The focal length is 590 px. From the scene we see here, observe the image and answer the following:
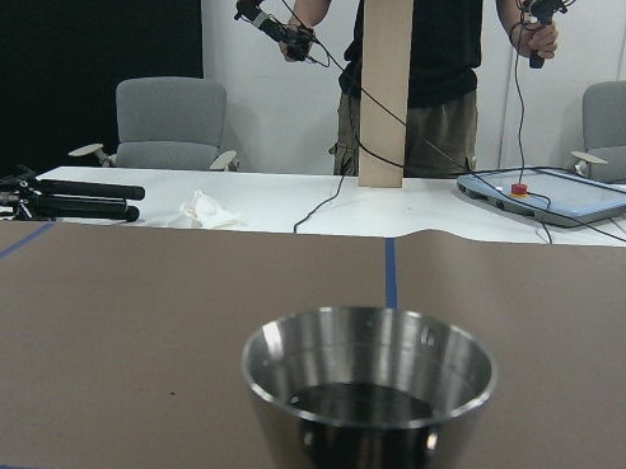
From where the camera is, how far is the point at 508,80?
2.399 metres

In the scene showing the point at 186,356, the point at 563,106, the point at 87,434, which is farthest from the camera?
the point at 563,106

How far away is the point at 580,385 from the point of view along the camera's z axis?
397 millimetres

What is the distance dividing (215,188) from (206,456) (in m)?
0.948

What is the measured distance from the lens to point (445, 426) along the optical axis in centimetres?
19.4

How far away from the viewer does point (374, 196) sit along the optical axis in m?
1.197

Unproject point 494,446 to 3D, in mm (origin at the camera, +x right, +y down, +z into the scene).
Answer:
(104, 123, 340)

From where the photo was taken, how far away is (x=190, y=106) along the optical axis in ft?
7.409

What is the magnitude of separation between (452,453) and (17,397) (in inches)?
11.86

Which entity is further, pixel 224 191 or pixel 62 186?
pixel 224 191

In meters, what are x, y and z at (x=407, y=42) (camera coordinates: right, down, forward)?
(0.186, -0.377, 1.166)

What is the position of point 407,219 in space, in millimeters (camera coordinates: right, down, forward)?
(169, -27, 1058)

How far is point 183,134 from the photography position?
229.6 centimetres

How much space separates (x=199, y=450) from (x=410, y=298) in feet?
0.813

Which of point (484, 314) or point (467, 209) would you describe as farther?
point (467, 209)

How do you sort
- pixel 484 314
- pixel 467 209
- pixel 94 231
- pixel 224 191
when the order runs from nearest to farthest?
pixel 484 314
pixel 94 231
pixel 467 209
pixel 224 191

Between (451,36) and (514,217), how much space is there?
2.026 ft

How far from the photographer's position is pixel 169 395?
0.384 metres

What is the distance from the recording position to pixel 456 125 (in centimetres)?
159.2

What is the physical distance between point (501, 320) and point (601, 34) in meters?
2.241

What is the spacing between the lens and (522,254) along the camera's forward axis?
2.031 feet

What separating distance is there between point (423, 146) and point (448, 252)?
3.374 ft

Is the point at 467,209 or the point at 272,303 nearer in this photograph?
the point at 272,303
